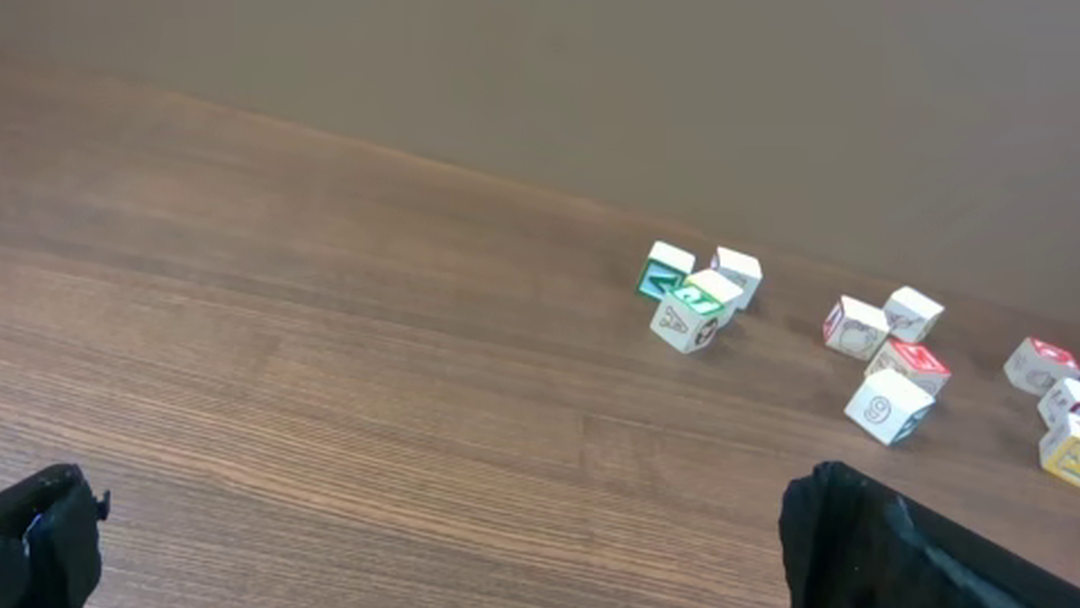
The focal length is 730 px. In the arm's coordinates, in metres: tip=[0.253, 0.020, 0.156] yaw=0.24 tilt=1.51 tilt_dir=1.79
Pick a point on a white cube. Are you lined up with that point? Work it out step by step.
White cube: pixel (887, 408)
Spot straight below the gripper: below the image
Gap right in the image ≈ 0.299 m
Gap up in the image ≈ 0.253 m
Image right, in the arm's axes = (cos(yaw), sin(yaw)) = (cos(0.24), sin(0.24)) = (0.971, 0.238)
Image up, in the arm's axes = (-sin(yaw), cos(yaw)) = (-0.238, 0.971)
Move = gap right × image right + gap up × image up = 0.299 × (0.971, 0.238) + 0.253 × (-0.238, 0.971) = (0.230, 0.317) m
New position = tip + move = (0.253, 0.020) + (0.230, 0.317) = (0.483, 0.337) m
Length of the move = √(0.230² + 0.317²) = 0.392 m
Lined up (within 0.02 m)? 0.392 ≥ 0.02, so no
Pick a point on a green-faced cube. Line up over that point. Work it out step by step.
Green-faced cube: pixel (687, 320)
Spot straight below the gripper: below the image
Gap right in the image ≈ 0.189 m
Gap up in the image ≈ 0.305 m
Image right, in the arm's axes = (cos(yaw), sin(yaw)) = (cos(0.24), sin(0.24)) = (0.971, 0.238)
Image up, in the arm's axes = (-sin(yaw), cos(yaw)) = (-0.238, 0.971)
Move = gap right × image right + gap up × image up = 0.189 × (0.971, 0.238) + 0.305 × (-0.238, 0.971) = (0.111, 0.341) m
New position = tip + move = (0.253, 0.020) + (0.111, 0.341) = (0.364, 0.361) m
Length of the move = √(0.111² + 0.341²) = 0.359 m
Lined up to begin with (within 0.02 m)? 0.359 ≥ 0.02, so no
